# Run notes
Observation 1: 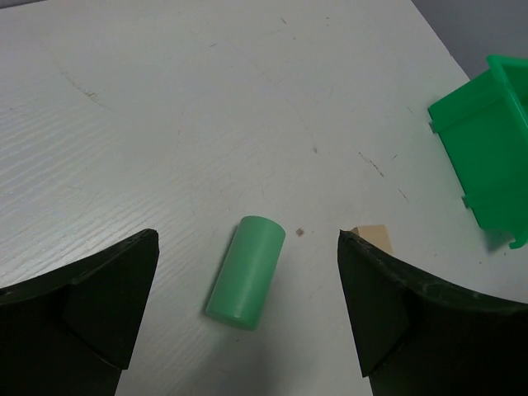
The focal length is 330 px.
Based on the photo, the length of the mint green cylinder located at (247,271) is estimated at 64 mm.
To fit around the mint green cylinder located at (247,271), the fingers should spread 29 mm.
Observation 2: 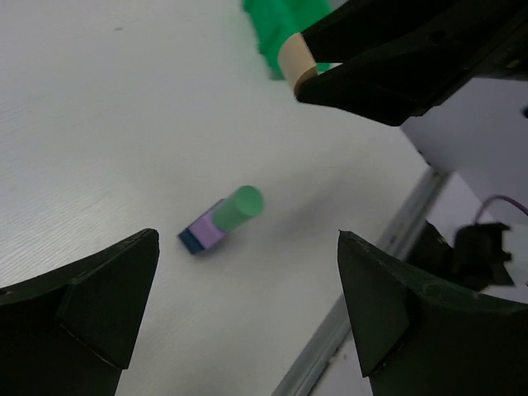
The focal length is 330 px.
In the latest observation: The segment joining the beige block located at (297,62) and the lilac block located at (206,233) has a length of 198 mm.
